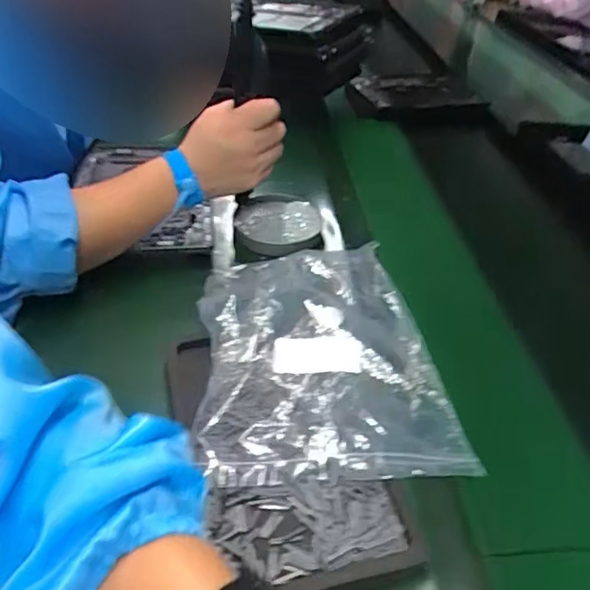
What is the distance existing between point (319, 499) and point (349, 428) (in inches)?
2.35

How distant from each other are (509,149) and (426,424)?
731 mm

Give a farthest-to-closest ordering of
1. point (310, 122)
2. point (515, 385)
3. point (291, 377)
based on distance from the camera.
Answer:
point (515, 385)
point (310, 122)
point (291, 377)

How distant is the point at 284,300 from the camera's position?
52.6 centimetres

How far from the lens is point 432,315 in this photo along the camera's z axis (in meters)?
1.140

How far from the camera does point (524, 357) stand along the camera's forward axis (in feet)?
3.660

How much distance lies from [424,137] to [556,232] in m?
0.294

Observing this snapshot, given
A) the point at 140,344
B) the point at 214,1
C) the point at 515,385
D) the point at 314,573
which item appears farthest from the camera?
the point at 515,385

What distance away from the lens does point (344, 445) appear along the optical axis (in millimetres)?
411

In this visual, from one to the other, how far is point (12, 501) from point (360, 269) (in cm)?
41.1

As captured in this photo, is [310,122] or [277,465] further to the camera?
[310,122]

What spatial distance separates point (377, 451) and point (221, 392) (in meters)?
0.140

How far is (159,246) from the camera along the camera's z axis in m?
0.606

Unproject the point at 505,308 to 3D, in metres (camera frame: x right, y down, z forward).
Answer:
(0.416, 0.026, 1.077)

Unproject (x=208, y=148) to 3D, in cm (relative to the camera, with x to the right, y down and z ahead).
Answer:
(-9.2, -15.6, 58.0)

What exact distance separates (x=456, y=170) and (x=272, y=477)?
83.7 centimetres

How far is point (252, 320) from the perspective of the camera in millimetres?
515

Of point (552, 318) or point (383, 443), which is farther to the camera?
point (552, 318)

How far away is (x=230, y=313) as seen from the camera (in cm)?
48.1

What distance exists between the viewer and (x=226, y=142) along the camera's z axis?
1.861 ft

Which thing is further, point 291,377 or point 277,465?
point 291,377

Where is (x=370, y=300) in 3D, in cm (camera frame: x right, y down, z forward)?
(8.0, 0.5, 57.3)

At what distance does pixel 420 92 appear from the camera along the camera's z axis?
1077 mm
